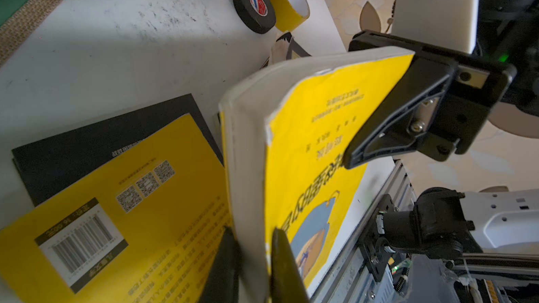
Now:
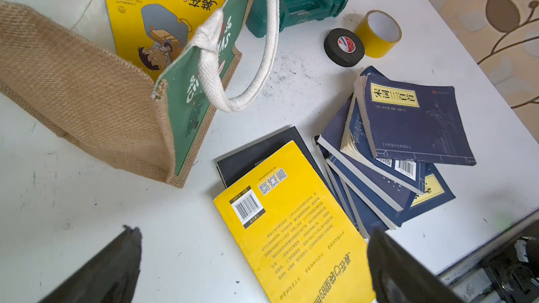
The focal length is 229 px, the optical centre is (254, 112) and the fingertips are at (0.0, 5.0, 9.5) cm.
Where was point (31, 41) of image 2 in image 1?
out of view
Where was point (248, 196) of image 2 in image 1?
[90, 220]
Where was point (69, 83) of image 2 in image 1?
out of view
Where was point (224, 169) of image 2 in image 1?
[34, 164]
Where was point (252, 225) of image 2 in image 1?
[93, 281]
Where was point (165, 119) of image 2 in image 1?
out of view
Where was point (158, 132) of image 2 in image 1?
out of view
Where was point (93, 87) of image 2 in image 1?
out of view
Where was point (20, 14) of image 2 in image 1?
out of view
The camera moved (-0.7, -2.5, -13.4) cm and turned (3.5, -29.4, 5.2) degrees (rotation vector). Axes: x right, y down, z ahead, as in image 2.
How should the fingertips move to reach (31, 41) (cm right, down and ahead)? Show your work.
Same point in image 1: out of view, so can't triangulate
Estimated depth ≈ 12.9 cm
Right of the camera ≈ -12.6 cm
Down from the camera ≈ -3.8 cm
Offset = (right, down, depth) − fingertips = (-12.6, -3.8, 12.9) − (0.0, 5.0, 9.5) = (-12.6, -8.8, 3.4) cm
If I closed now, would that point be between the fingertips? no
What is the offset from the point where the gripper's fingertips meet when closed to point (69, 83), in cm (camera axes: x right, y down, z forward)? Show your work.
Same point in image 1: out of view, so can't triangulate
Estimated depth ≈ 15.1 cm
Right of the camera ≈ -12.3 cm
Down from the camera ≈ -1.8 cm
Offset = (right, down, depth) − fingertips = (-12.3, -1.8, 15.1) − (0.0, 5.0, 9.5) = (-12.3, -6.8, 5.6) cm
If I closed now, would that point be between the fingertips? no
